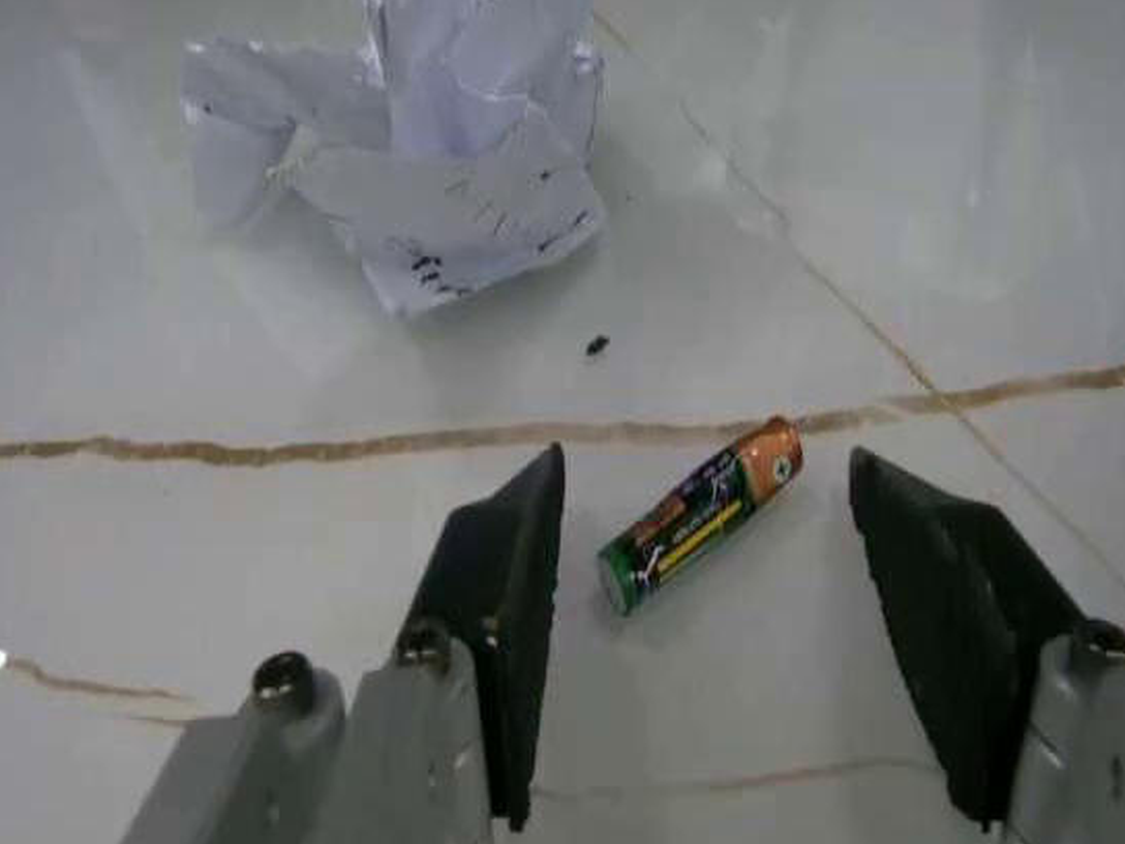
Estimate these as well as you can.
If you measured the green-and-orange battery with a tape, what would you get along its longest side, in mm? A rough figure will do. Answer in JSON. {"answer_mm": 48}
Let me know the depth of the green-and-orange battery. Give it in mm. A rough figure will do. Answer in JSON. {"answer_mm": 131}
